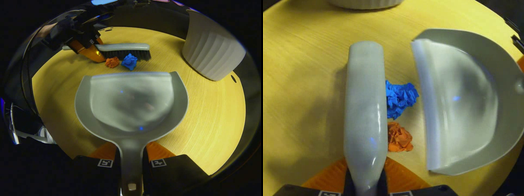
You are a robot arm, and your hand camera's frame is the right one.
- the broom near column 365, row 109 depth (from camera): 10.8 centimetres
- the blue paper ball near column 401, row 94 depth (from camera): 15.2 centimetres
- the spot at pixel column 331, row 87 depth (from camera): 15.8 centimetres
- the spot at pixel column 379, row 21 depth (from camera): 20.0 centimetres
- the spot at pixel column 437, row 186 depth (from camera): 7.6 centimetres
